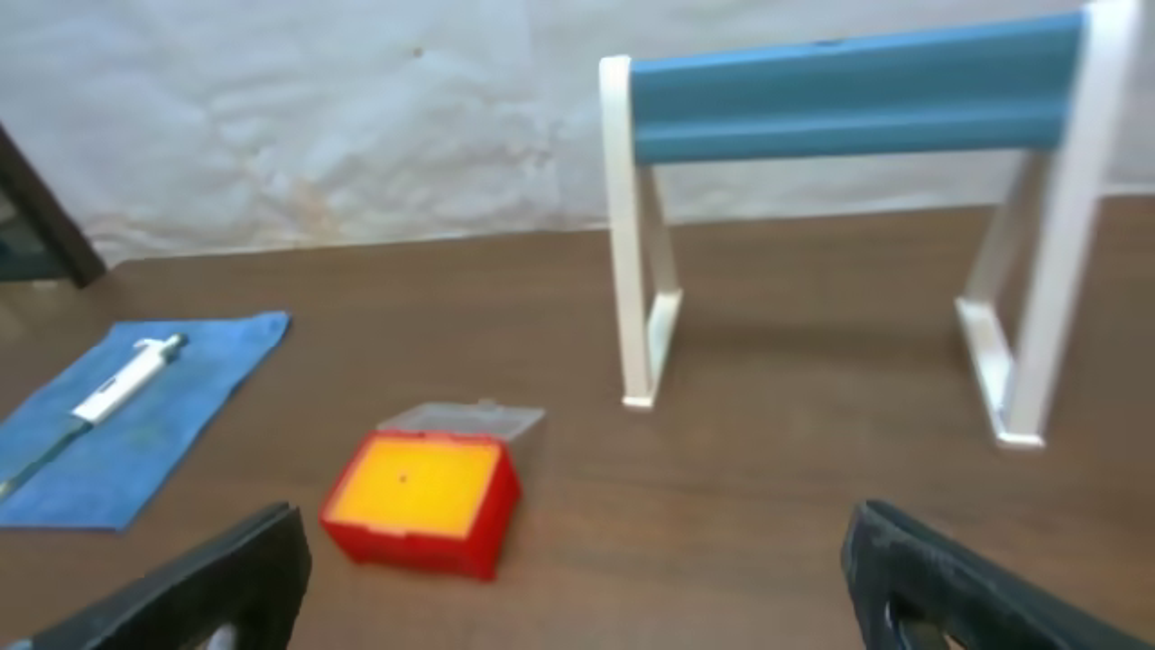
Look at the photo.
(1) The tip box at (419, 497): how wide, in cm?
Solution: It measures about 13.6 cm.
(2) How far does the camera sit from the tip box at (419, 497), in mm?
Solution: Approximately 424 mm.
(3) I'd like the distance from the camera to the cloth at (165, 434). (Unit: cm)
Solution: Approximately 61.9 cm.
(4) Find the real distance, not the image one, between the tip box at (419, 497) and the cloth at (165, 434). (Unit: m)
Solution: My estimate is 0.376 m.
